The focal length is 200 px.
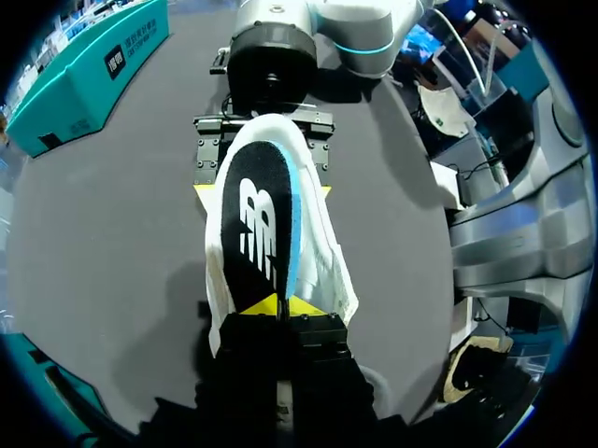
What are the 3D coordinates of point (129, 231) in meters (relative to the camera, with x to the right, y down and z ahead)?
(-0.185, 0.010, 0.168)

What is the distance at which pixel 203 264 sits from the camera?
0.184m

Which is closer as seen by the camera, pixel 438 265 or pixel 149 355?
pixel 149 355

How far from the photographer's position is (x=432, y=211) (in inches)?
11.42

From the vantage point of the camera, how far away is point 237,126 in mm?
164

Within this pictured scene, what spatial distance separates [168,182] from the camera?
194 millimetres

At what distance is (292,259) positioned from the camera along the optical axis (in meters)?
0.100

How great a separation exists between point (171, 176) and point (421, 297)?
15.04 inches

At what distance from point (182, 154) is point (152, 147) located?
0.166 ft

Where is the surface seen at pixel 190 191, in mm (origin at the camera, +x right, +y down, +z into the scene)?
(-114, -35, 198)

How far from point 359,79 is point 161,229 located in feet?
1.535

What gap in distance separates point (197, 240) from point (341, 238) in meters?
0.162

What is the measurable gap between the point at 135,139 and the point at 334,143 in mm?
287

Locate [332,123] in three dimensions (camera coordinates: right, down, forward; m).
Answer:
(0.037, -0.094, 0.167)

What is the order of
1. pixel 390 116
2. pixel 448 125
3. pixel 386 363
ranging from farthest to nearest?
1. pixel 448 125
2. pixel 390 116
3. pixel 386 363

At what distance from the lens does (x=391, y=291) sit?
230 millimetres

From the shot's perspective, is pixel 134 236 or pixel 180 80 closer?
pixel 134 236

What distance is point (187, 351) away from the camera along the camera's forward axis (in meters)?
0.155

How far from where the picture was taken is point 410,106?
5.566 feet

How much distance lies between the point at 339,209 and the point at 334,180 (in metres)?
0.040

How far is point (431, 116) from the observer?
1.222 meters

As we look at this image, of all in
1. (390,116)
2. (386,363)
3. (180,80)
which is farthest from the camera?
(390,116)

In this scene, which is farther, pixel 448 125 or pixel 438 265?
pixel 448 125
